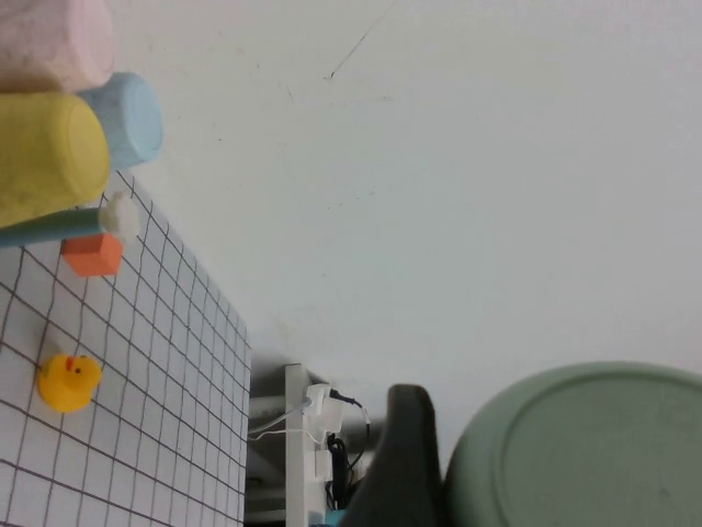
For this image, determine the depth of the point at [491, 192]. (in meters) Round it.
I'd estimate 0.82 m.
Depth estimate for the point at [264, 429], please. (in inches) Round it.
53 in.
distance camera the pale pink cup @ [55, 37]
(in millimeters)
380 mm, roughly.
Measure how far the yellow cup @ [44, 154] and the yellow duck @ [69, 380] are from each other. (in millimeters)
Looks like 283 mm.
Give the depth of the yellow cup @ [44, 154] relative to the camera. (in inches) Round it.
Maybe 14 in.
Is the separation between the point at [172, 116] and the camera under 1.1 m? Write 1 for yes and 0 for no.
1
